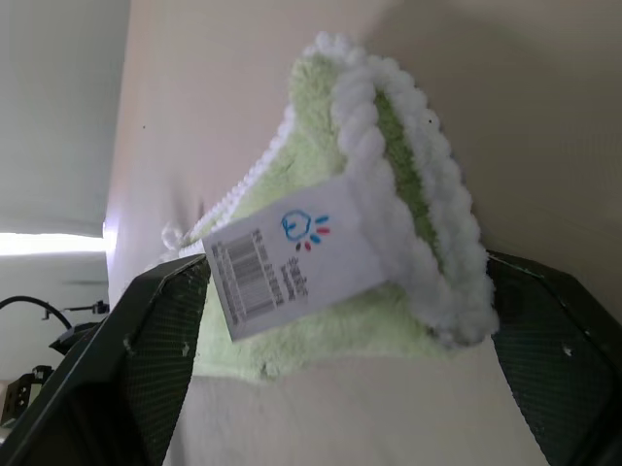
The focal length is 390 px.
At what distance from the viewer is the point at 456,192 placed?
8.5 cm

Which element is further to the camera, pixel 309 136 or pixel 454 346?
pixel 309 136

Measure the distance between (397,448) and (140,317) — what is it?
0.09 meters

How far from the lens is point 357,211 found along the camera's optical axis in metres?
0.08

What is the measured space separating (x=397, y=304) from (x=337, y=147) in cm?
4.1

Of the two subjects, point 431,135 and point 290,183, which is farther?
point 290,183

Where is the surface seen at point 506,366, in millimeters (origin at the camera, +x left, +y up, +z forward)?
(-41, -27, 78)

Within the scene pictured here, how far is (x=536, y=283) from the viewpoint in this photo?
70 mm

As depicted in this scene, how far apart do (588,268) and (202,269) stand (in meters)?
0.09

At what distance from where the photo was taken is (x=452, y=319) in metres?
0.08

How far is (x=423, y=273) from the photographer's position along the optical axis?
0.251 ft

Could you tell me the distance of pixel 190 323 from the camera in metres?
0.09

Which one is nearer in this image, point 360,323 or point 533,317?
point 533,317

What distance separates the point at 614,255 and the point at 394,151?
0.05 metres

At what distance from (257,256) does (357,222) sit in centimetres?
2.5

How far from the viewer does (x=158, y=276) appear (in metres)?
0.07

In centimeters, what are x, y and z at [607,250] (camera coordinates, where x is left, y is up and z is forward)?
(-6.1, -0.4, 7.7)

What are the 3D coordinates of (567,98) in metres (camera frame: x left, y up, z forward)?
(-0.054, 0.028, 0.078)

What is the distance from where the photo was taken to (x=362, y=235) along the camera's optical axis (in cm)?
8.1

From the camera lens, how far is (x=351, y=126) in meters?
0.09

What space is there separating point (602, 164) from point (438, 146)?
1.25 inches
